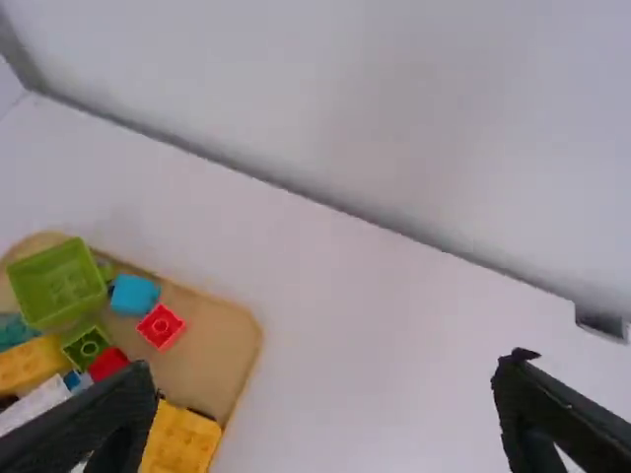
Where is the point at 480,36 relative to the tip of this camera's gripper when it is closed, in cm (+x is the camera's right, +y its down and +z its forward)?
(10.7, -17.5, 16.8)

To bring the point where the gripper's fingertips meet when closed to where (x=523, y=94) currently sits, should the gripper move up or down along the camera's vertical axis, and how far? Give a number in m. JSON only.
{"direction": "up", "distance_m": 0.144}

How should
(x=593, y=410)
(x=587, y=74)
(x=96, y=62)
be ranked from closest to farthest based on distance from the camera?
(x=593, y=410) → (x=587, y=74) → (x=96, y=62)

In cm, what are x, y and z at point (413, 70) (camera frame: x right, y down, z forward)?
(7.0, -13.4, 30.1)

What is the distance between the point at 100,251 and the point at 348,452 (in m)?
0.313

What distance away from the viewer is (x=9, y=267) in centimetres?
32.8

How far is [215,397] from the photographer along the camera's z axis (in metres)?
0.351

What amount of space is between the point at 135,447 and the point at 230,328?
30.2 cm

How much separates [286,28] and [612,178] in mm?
300

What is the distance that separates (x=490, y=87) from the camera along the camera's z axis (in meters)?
0.291

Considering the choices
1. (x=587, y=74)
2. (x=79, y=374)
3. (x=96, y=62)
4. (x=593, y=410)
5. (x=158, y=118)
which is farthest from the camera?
(x=158, y=118)

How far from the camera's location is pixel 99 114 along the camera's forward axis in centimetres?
49.9

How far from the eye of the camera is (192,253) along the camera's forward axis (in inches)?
16.20

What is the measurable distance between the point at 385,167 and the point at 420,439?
0.274m

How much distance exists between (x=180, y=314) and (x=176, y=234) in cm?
9.2

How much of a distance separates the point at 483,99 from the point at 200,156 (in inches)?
13.92

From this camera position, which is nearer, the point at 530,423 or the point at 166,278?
the point at 530,423

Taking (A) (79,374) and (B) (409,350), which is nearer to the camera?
(A) (79,374)

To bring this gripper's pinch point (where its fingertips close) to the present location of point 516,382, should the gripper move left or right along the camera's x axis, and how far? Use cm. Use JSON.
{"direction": "right", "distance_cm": 4.2}

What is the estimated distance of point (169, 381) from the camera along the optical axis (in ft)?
1.152

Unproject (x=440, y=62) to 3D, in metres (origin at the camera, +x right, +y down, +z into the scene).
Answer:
(0.088, -0.134, 0.288)

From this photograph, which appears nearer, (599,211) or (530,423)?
(530,423)

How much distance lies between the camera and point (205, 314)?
382 millimetres

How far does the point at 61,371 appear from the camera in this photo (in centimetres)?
33.3

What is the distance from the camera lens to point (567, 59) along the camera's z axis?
0.256 meters

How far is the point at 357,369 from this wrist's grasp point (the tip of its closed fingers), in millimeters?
310

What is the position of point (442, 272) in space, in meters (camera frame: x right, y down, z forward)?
(0.139, 0.038, 0.452)
